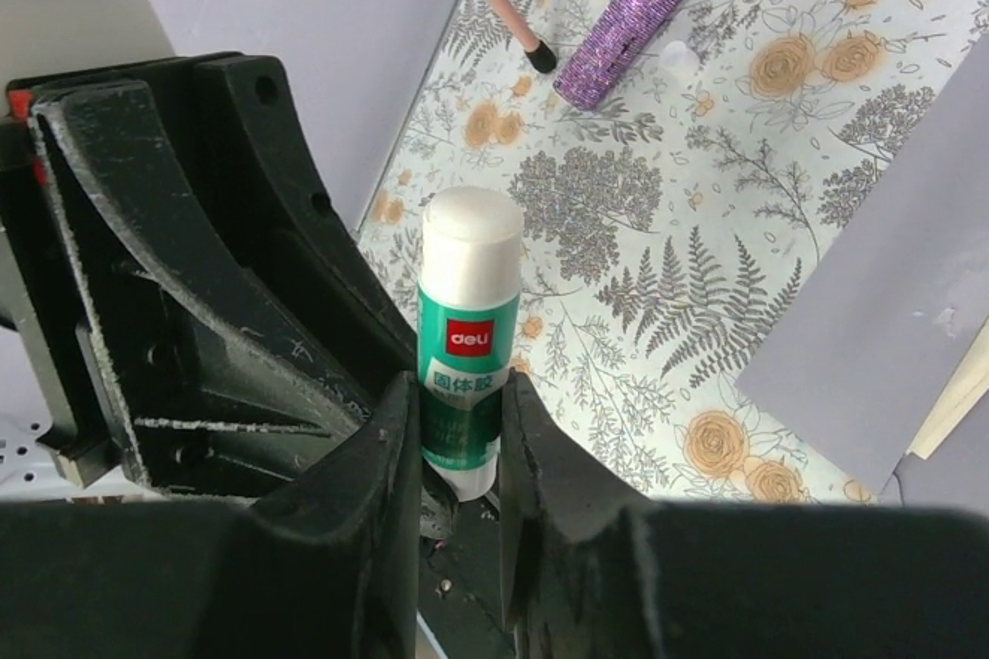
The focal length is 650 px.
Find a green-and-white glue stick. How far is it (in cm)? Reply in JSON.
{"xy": [474, 221], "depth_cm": 10.9}
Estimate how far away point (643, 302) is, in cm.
44.6
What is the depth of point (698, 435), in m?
0.400
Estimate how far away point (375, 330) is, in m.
0.164
